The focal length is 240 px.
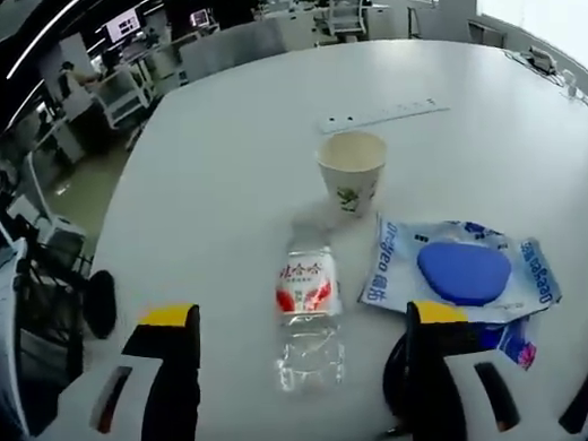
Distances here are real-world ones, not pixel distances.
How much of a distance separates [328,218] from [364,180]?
76mm

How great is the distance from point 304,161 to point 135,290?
307mm

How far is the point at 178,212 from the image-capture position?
0.33 metres

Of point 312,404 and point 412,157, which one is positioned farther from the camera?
point 412,157

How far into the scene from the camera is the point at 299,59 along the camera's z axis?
2.173ft

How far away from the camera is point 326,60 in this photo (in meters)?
0.62

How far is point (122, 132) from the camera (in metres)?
2.56

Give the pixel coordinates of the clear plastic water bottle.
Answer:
[309,305]

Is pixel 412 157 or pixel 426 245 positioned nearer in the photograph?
pixel 426 245

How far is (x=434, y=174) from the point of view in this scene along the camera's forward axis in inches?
11.27

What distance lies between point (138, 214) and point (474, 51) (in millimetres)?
1360

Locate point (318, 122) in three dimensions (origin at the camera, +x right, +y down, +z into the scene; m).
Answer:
(0.043, -0.174, 0.400)

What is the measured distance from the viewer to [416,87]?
17.30 inches

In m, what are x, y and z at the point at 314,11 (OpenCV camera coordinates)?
(0.233, -2.551, 2.101)

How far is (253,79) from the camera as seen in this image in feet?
1.99

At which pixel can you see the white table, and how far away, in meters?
(217, 192), 0.339 meters

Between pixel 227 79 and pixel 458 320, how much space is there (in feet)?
2.67

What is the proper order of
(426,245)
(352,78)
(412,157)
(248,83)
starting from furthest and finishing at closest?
(248,83) > (352,78) > (412,157) > (426,245)

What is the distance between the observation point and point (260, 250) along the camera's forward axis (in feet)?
0.89
